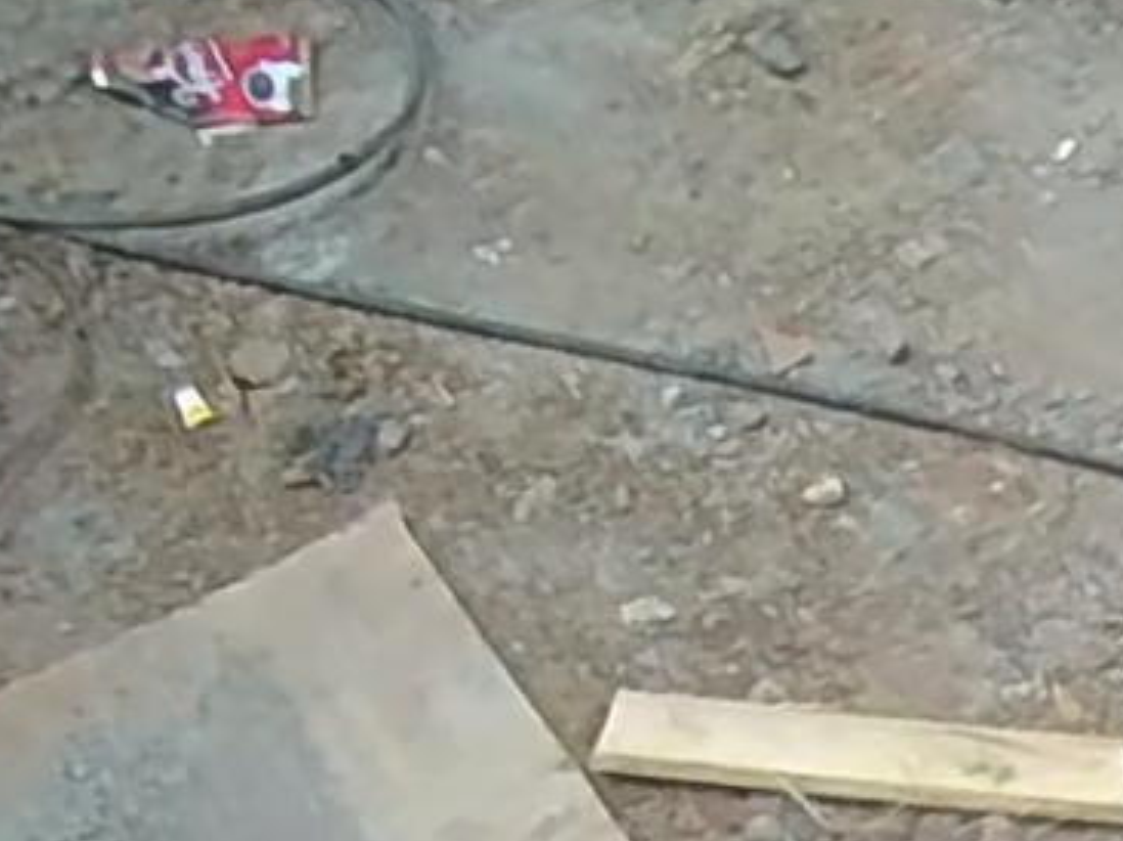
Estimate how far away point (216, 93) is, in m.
0.963
